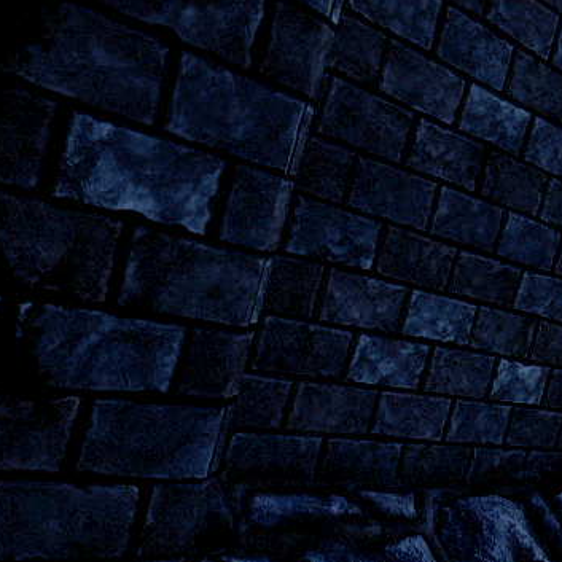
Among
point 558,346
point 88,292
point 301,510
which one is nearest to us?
point 88,292

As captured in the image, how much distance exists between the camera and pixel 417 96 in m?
1.71

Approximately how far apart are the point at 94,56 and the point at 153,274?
17.6 inches

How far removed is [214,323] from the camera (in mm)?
1159

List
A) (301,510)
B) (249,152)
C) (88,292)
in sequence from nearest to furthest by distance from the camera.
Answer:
(88,292) → (249,152) → (301,510)

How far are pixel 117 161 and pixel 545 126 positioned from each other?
5.80 feet

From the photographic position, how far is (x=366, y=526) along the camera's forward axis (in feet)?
5.68

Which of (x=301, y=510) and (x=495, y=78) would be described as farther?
(x=495, y=78)

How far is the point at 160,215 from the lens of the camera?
3.40 feet

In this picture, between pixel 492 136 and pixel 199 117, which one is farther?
pixel 492 136

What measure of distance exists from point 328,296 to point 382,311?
0.24 metres

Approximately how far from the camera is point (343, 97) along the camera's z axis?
1.56m

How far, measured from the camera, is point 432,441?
209cm

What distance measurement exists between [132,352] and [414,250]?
44.3 inches

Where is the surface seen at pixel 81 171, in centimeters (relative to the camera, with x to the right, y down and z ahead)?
(-39, -22, 94)

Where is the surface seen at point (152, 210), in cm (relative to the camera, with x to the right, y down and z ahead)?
(-27, -15, 103)

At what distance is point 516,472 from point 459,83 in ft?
5.47

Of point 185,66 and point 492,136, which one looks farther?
point 492,136

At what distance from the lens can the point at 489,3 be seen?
1791 millimetres

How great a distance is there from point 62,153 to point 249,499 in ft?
3.74

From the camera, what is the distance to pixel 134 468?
1.13 meters

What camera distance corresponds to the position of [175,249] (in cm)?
107

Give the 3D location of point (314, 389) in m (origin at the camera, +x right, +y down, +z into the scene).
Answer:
(0.10, 0.35, 1.74)
